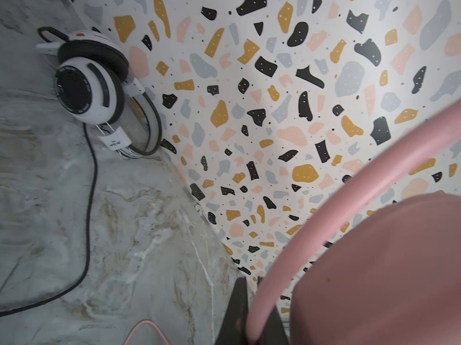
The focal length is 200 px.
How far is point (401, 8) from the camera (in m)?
0.329
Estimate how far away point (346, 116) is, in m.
0.427
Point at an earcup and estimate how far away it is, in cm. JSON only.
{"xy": [86, 48], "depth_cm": 31.4}
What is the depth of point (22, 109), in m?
0.292
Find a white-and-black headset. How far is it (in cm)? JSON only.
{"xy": [93, 83], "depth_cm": 30.9}
